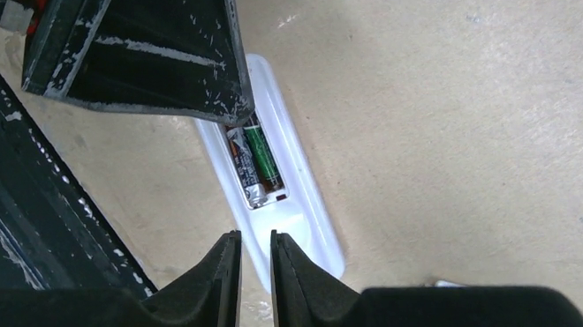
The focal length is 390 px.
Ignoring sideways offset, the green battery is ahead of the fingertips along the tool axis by 0.06 m.
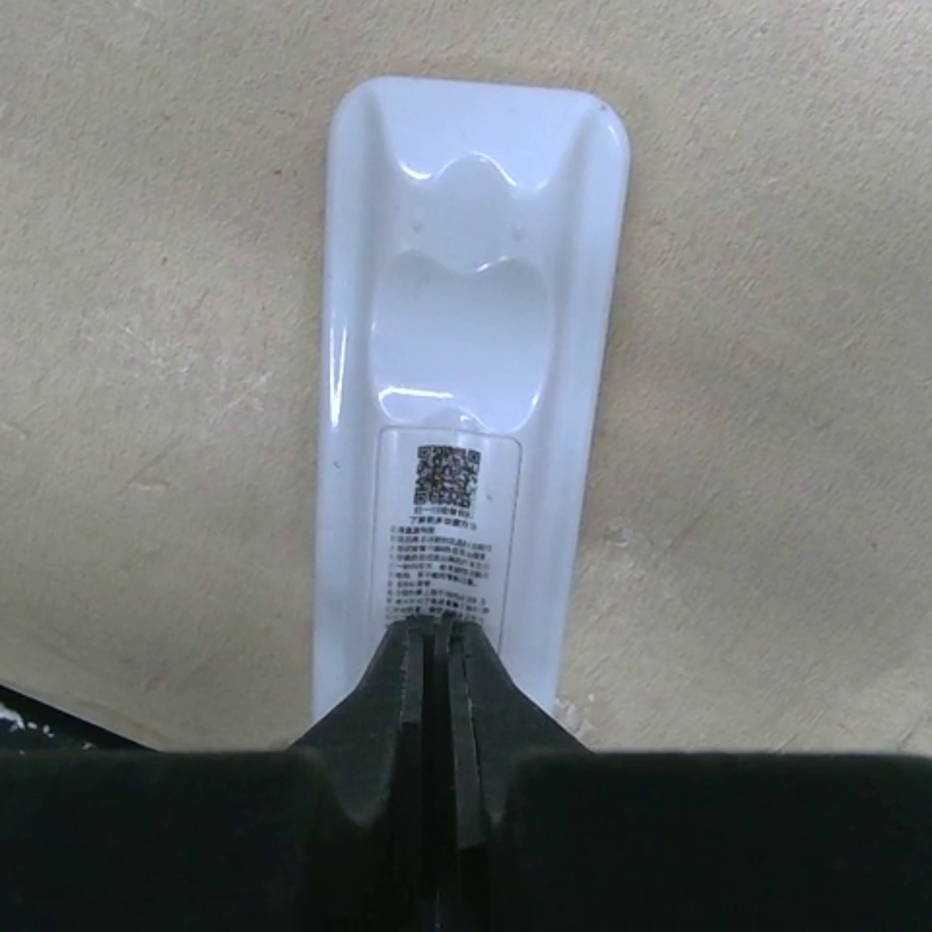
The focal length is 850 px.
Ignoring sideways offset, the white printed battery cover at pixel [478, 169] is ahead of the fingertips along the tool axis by 0.04 m.
